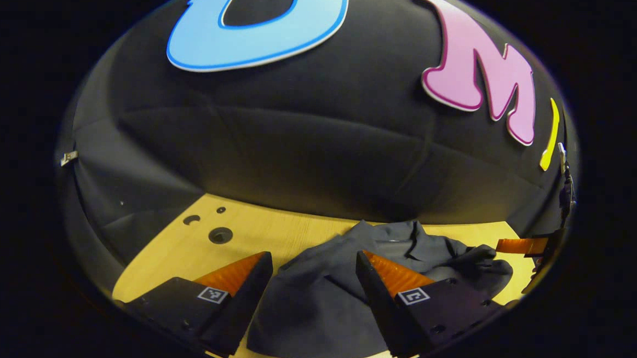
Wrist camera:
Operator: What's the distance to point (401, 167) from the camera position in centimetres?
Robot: 25.5 cm
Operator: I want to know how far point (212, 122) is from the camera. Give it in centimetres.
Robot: 22.5 cm
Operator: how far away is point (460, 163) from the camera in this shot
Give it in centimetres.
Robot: 23.2 cm
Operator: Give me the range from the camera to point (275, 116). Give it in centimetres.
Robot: 21.8 cm
